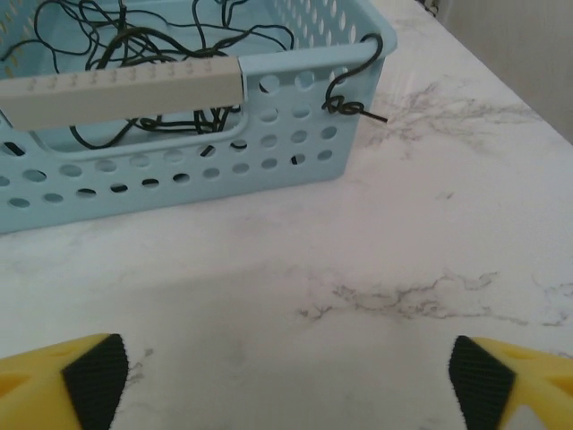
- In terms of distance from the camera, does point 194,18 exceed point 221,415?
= yes
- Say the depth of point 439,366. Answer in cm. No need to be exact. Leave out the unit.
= 14
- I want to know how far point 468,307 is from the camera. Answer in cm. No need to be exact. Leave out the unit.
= 16
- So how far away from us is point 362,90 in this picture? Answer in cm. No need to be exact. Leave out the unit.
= 15
